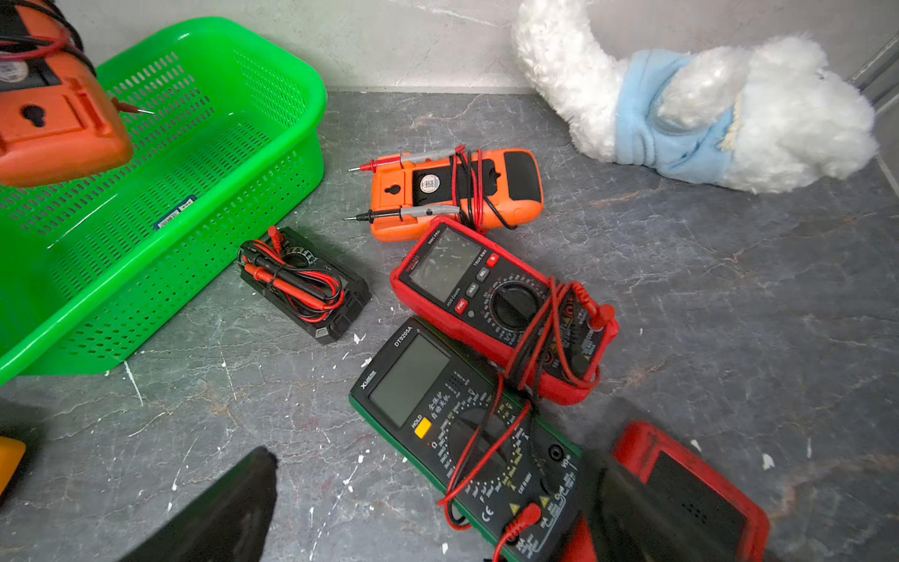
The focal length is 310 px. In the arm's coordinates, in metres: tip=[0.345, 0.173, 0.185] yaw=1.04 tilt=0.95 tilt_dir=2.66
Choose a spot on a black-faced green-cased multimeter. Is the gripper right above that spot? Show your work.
Black-faced green-cased multimeter: pixel (423, 393)
Where the gripper would land: (449, 461)
Error right in the picture ≈ -0.020 m
Error up in the picture ≈ 0.043 m
Picture right, in the arm's axes = (cos(yaw), sin(yaw)) = (cos(1.04), sin(1.04)) = (0.506, 0.862)
Picture up, in the arm's axes = (-sin(yaw), cos(yaw)) = (-0.862, 0.506)
Move = error right · picture right + error up · picture up = -0.020 · (0.506, 0.862) + 0.043 · (-0.862, 0.506) = (-0.047, 0.005) m
Target = tip + move = (0.345, 0.173) + (-0.047, 0.005) = (0.298, 0.178) m
Distance to move = √((-0.047)² + 0.005²) = 0.047 m
Lined up (within 0.02 m)? 0.047 ≥ 0.02, so no
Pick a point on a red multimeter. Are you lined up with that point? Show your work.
Red multimeter: pixel (475, 291)
Where the gripper would land: (449, 461)
Error right in the picture ≈ 0.023 m
Error up in the picture ≈ 0.110 m
Picture right, in the arm's axes = (cos(yaw), sin(yaw)) = (cos(1.04), sin(1.04)) = (0.506, 0.862)
Picture up, in the arm's axes = (-sin(yaw), cos(yaw)) = (-0.862, 0.506)
Move = error right · picture right + error up · picture up = 0.023 · (0.506, 0.862) + 0.110 · (-0.862, 0.506) = (-0.083, 0.075) m
Target = tip + move = (0.345, 0.173) + (-0.083, 0.075) = (0.262, 0.248) m
Distance to move = √((-0.083)² + 0.075²) = 0.112 m
Lined up (within 0.02 m)? 0.112 ≥ 0.02, so no
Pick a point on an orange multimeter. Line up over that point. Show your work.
Orange multimeter: pixel (63, 135)
Where the gripper would land: (449, 461)
Error right in the picture ≈ -0.267 m
Error up in the picture ≈ 0.188 m
Picture right, in the arm's axes = (cos(yaw), sin(yaw)) = (cos(1.04), sin(1.04)) = (0.506, 0.862)
Picture up, in the arm's axes = (-sin(yaw), cos(yaw)) = (-0.862, 0.506)
Move = error right · picture right + error up · picture up = -0.267 · (0.506, 0.862) + 0.188 · (-0.862, 0.506) = (-0.297, -0.135) m
Target = tip + move = (0.345, 0.173) + (-0.297, -0.135) = (0.048, 0.038) m
Distance to move = √((-0.297)² + (-0.135)²) = 0.326 m
Lined up to begin with (within 0.02 m)? 0.326 ≥ 0.02, so no
